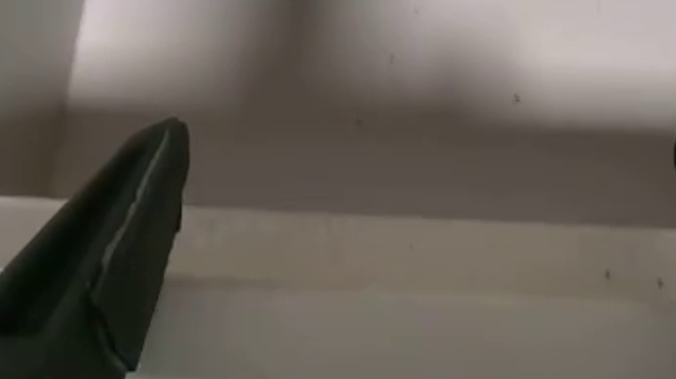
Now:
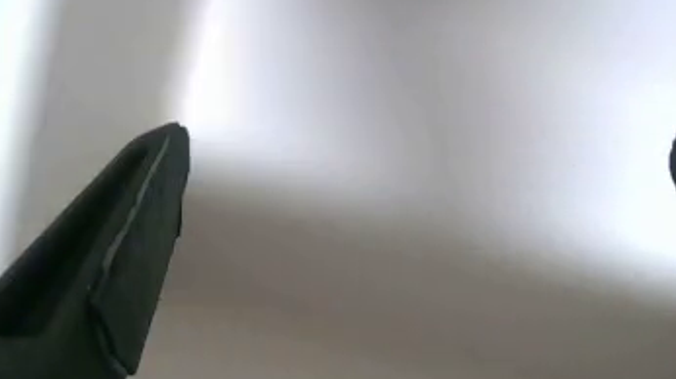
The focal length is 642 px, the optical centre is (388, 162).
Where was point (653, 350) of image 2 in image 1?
out of view
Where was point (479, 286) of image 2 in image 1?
out of view
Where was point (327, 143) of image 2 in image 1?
out of view
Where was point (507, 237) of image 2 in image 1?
out of view
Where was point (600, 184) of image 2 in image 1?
out of view
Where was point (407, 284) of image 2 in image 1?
out of view
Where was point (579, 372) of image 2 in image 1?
out of view
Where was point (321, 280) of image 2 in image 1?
out of view
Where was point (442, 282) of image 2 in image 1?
out of view
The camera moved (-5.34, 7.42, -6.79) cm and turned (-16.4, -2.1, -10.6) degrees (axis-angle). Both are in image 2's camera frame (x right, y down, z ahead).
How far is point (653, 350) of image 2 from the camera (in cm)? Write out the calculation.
Match in image 1: out of view, so can't triangulate
Depth ≈ 35.5 cm
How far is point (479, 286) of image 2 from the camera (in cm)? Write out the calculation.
Match in image 1: out of view, so can't triangulate
Depth ≈ 36.0 cm
